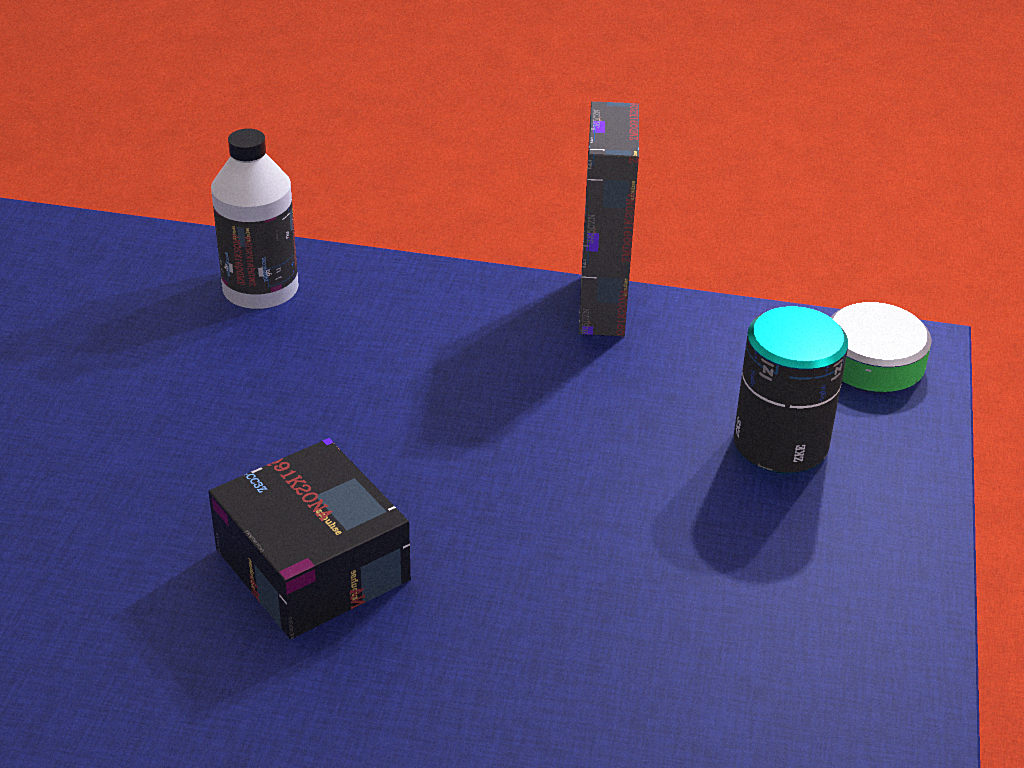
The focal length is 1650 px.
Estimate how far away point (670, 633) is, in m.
1.133
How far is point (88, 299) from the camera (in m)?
1.418
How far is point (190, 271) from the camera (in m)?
1.453
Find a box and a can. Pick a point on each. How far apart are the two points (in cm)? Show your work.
Box: pixel (609, 217), depth ≈ 131.7 cm
Can: pixel (789, 389), depth ≈ 120.6 cm
Gap in the image plane ≈ 18.5 cm
Depth gap = 131.7 - 120.6 = 11.1 cm
Total distance = sqrt(gap in the image plane^2 + depth gap^2) = sqrt(18.5^2 + 11.1^2) = 21.6 cm
